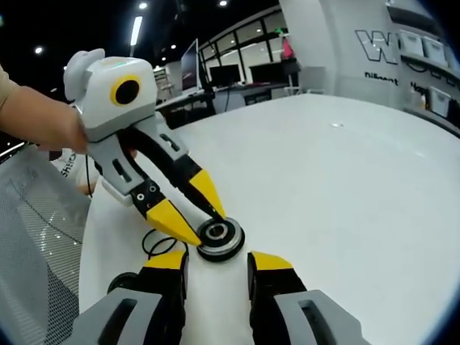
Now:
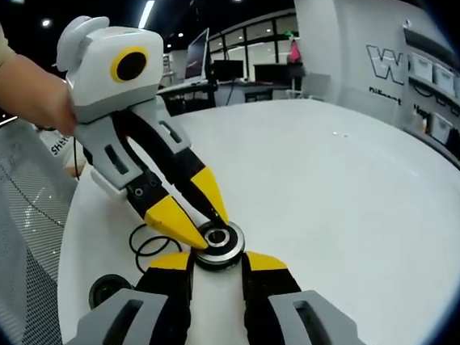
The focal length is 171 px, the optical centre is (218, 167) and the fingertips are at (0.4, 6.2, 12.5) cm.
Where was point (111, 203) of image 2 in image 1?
[124, 210]
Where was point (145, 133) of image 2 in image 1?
[148, 146]
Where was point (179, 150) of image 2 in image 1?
[178, 157]
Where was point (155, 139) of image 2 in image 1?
[157, 150]
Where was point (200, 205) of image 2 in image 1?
[201, 204]
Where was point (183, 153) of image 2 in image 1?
[182, 159]
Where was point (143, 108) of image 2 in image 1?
[144, 124]
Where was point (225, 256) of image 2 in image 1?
[224, 247]
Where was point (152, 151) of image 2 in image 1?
[156, 160]
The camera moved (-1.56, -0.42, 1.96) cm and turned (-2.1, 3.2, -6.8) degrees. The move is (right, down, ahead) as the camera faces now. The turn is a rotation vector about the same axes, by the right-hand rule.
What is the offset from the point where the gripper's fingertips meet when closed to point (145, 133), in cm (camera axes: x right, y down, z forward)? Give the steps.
In image 1: (148, 146)
Lens distortion: small
With the camera's turn undone = (148, 146) rotated by (2.1, -3.2, 6.8) degrees = (140, 130)
Disparity in x = 140 - 145 = -5 px, too small to triangulate
Depth by eye ≈ 13.7 cm
Right of the camera ≈ -6.3 cm
Down from the camera ≈ -2.9 cm
Offset = (right, down, depth) - fingertips = (-6.3, -2.9, 13.7) - (0.4, 6.2, 12.5) = (-6.7, -9.1, 1.2) cm
Would the fingertips close on that exact spot? no
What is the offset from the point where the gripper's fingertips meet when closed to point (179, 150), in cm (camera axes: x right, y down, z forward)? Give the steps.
In image 1: (178, 157)
Lens distortion: small
With the camera's turn undone = (178, 157) rotated by (2.1, -3.2, 6.8) degrees = (170, 145)
Disparity in x = 170 - 179 = -9 px, too small to triangulate
Depth by eye ≈ 13.2 cm
Right of the camera = (x - centre x) * depth / focal length = (179 - 218) * 13.2 / 171 = -3.0 cm
Down from the camera = (y - centre y) * depth / focal length = (150 - 167) * 13.2 / 171 = -1.3 cm
Offset = (right, down, depth) - fingertips = (-3.0, -1.3, 13.2) - (0.4, 6.2, 12.5) = (-3.4, -7.5, 0.7) cm
Would the fingertips close on that exact spot? no
